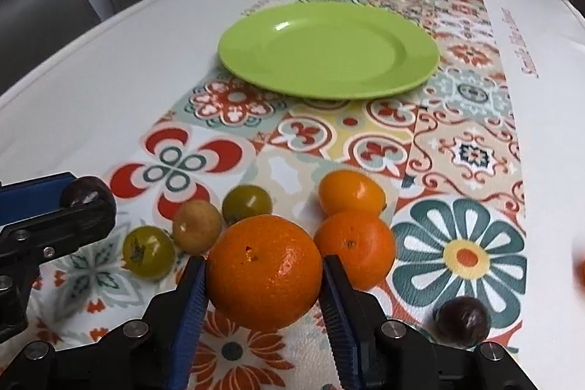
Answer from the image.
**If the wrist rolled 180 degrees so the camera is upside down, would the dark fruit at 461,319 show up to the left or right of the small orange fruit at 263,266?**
left

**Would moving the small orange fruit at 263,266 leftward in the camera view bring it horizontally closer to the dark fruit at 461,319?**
no

